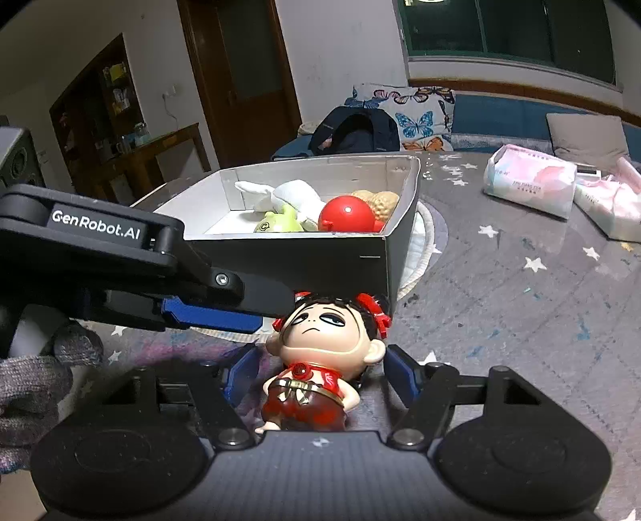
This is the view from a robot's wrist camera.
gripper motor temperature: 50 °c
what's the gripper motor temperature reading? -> the gripper motor is at 50 °c.
How far do you reckon the grey cardboard box at column 305, row 257 is from the spot at column 510, row 154? Roughly is fine. -> 31 cm
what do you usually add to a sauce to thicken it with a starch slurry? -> cornstarch mixed with cold water
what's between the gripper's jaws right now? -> a little doll figurine with dark hair and a red outfit is between the jaws.
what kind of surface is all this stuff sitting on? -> it's on a table with a grey covering that has white stars on it.
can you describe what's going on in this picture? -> a gripper is reaching toward a small doll figurine with red accessories on a table. behind it there's an open box with a few toys and a red ball inside, plus some pink and white tissue packs off to the right. further back you can see a blue seat with cushions, a dark bag, a wooden door and a shelf.
From where the camera stands, is the doll figurine at column 321, row 353 or the spot at column 521, row 222 closer? -> The doll figurine at column 321, row 353
Give me the range from the camera to the spot at column 290, row 74. Roughly is fine. -> 173 cm
